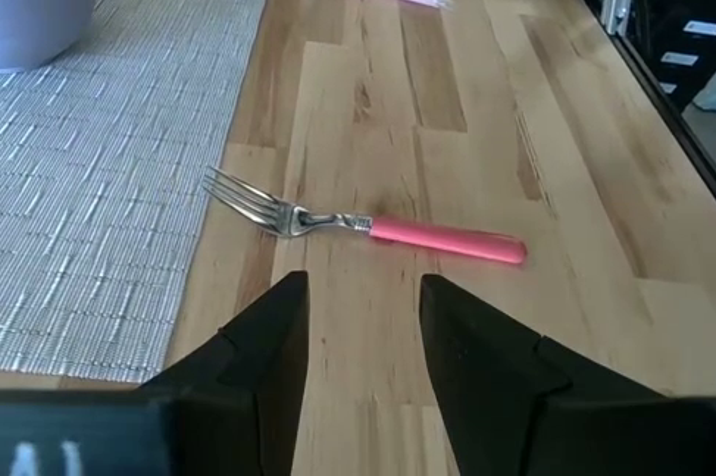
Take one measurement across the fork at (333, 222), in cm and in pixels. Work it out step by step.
Physical span ≈ 19.3 cm
Opposite edges: (207, 193), (515, 264)
Span in the image = √((515 - 207)² + (264 - 193)²) = 316 px
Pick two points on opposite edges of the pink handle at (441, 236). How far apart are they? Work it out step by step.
Physical span ≈ 9.3 cm
Opposite edges: (372, 223), (526, 253)
Span in the image = √((526 - 372)² + (253 - 223)²) = 157 px
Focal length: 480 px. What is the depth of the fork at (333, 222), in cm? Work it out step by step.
Depth = focal length · physical span / span in the image = 480 · 19.3 / 316 = 29.3 cm
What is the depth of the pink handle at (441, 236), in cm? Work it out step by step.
Depth = focal length · physical span / span in the image = 480 · 9.3 / 157 = 28.4 cm
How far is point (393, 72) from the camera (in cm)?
40.9
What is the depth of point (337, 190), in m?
0.31
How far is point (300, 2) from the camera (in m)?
0.47
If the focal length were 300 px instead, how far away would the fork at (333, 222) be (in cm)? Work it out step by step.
Depth = focal length · physical span / span in the image = 300 · 19.3 / 316 = 18.3 cm
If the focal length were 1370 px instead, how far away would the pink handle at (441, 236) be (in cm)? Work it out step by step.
Depth = focal length · physical span / span in the image = 1370 · 9.3 / 157 = 81.2 cm
